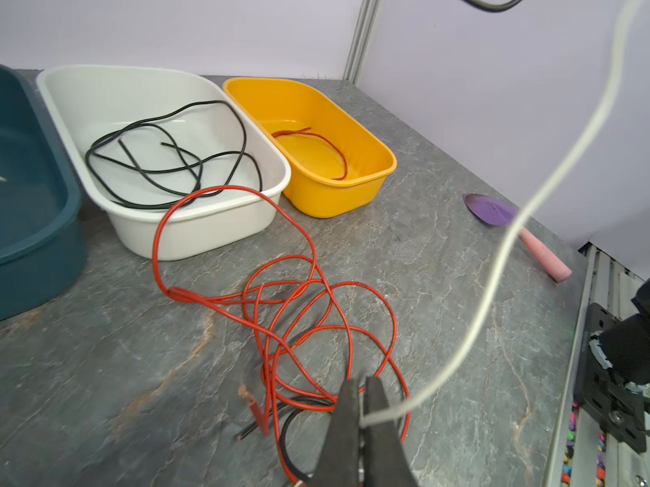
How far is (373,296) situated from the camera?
0.297m

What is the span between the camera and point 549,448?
23.2 centimetres

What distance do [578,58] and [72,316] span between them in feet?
2.547

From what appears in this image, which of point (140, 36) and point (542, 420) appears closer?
point (542, 420)

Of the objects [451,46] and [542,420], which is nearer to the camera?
[542,420]

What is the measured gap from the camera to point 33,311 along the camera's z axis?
21.9cm

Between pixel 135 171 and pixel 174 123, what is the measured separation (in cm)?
10.6

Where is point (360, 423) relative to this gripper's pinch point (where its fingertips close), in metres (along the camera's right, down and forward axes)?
(0.000, -0.004, -0.020)

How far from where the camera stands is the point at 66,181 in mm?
213

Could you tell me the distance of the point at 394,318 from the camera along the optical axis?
0.266 m

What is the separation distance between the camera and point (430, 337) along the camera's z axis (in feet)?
0.913

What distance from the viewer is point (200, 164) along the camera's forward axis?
34.9 cm

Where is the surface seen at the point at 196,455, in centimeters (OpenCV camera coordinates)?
(-7.9, 12.5, 18.4)

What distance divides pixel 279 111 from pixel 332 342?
1.229 ft

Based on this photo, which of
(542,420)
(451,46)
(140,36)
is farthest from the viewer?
(451,46)

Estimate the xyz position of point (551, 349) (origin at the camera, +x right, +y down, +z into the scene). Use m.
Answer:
(0.280, 0.122, 0.308)

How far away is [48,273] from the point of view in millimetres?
204

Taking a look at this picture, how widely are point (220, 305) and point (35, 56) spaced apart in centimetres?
46.0

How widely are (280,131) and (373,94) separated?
44.8 cm

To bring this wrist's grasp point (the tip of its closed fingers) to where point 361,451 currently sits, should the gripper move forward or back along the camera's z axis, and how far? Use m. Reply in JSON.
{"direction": "back", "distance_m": 0.025}

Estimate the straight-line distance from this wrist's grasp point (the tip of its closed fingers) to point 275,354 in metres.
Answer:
0.129

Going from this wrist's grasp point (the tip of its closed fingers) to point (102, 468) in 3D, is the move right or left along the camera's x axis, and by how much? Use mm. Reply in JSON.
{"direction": "left", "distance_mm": 135}

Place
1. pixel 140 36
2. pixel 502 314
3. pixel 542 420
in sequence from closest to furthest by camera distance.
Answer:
pixel 542 420 < pixel 502 314 < pixel 140 36

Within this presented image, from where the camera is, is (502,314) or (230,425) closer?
(230,425)

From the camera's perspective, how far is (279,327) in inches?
9.84

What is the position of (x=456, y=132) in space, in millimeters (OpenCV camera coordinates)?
(323, -253, 632)

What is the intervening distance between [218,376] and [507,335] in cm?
31.0
